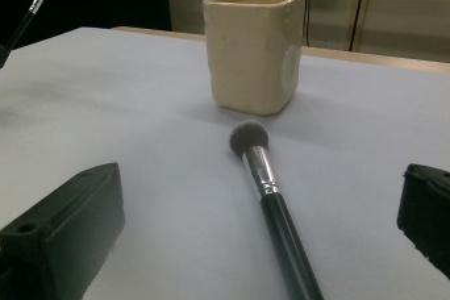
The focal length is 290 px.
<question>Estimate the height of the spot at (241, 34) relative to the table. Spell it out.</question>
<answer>nine centimetres</answer>
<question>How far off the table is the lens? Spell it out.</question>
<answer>sixteen centimetres</answer>
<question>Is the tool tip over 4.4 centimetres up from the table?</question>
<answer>yep</answer>
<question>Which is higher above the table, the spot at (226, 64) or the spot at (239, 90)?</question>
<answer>the spot at (226, 64)</answer>
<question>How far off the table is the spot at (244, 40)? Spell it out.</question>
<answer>eight centimetres</answer>
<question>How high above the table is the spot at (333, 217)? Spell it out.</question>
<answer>zero centimetres</answer>
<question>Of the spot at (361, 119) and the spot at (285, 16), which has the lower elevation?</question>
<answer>the spot at (361, 119)</answer>
